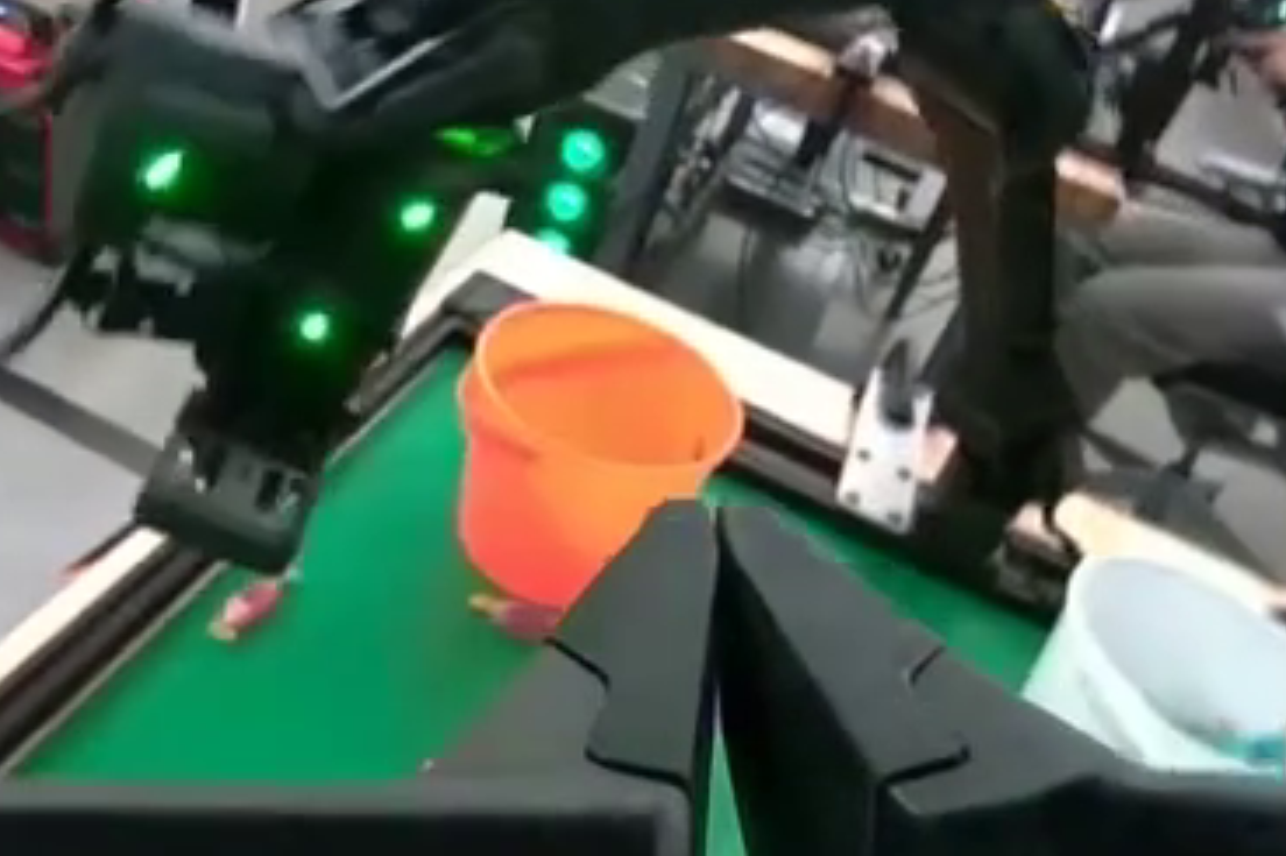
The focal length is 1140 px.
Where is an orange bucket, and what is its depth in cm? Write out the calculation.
Location: (599, 410)
Opposite edges: (458, 525), (672, 340)
Span in pixels = √((672 - 458)² + (525 - 340)²) = 283 px
Real span ≈ 16.1 cm
Depth = focal length × real span / span in pixels = 1140 × 16.1 / 283 = 64.9 cm
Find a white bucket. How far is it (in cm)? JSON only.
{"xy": [1175, 672], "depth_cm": 60.7}
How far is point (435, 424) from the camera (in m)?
0.705
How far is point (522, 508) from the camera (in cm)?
57.3
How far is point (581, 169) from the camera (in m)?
2.325
